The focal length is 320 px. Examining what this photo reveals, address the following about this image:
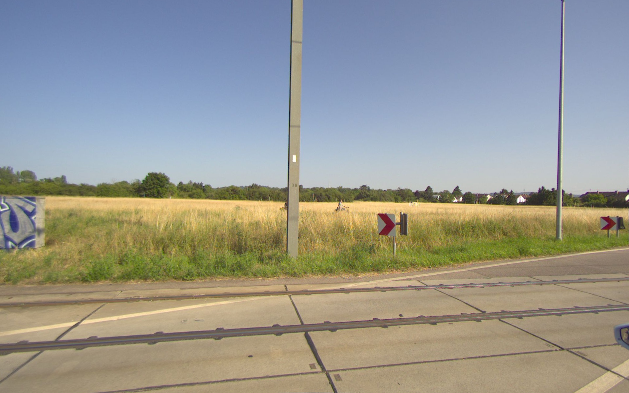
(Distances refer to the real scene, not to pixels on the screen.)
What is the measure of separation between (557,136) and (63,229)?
631 inches

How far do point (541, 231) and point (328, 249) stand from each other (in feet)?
31.2

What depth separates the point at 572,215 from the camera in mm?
15152

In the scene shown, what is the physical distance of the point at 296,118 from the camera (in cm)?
698

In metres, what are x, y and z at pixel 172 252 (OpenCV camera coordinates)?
(-3.25, 1.16, 7.26)

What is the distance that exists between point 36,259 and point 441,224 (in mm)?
11250

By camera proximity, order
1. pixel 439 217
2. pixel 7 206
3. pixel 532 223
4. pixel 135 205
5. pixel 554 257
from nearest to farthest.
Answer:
pixel 7 206
pixel 554 257
pixel 439 217
pixel 532 223
pixel 135 205

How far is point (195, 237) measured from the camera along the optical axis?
764cm

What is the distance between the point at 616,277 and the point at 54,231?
13.8m

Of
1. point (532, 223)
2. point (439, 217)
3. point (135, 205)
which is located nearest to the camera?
point (439, 217)

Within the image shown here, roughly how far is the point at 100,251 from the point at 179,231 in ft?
5.34

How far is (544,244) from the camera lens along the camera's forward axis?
9847 mm

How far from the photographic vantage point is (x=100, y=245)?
268 inches

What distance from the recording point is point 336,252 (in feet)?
25.9

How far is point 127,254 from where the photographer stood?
6642mm

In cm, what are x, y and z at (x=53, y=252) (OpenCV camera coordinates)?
(-551, 107, 676)

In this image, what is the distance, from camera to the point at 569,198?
1332cm

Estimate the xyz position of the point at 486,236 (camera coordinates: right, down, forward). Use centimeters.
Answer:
(573, 124, 1093)

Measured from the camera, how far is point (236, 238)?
778 centimetres

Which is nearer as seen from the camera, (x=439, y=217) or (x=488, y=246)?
(x=488, y=246)

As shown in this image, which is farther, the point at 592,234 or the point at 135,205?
the point at 135,205

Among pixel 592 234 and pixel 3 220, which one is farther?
pixel 592 234

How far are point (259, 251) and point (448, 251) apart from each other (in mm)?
4825
